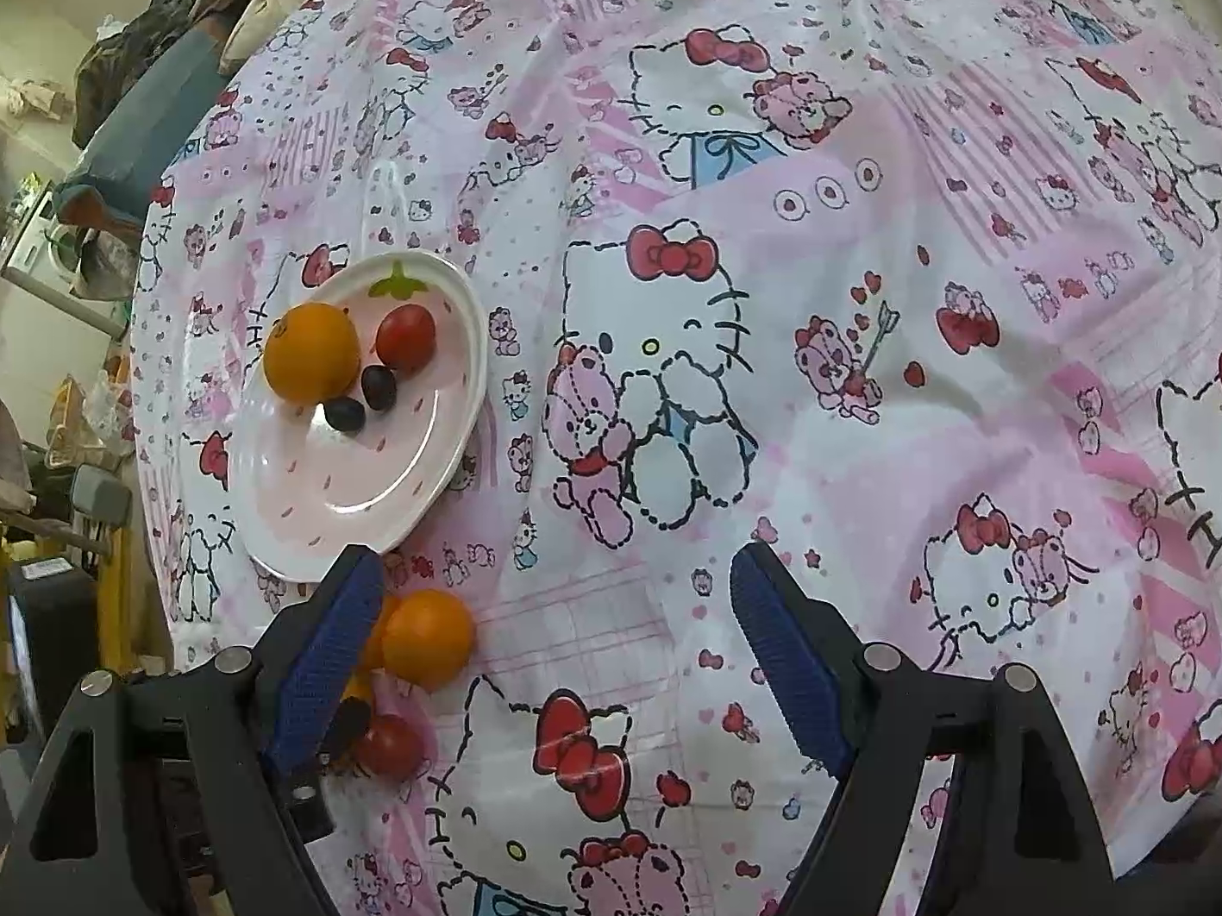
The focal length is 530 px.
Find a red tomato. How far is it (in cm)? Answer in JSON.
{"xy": [407, 329], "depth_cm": 27.6}
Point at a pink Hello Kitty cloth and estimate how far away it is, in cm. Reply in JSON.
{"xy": [848, 212], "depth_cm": 20.0}
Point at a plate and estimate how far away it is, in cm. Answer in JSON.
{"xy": [311, 489], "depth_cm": 29.3}
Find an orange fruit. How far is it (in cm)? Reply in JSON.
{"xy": [311, 356], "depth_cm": 27.8}
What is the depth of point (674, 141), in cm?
25.6
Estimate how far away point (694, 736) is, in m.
0.151
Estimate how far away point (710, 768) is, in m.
0.143
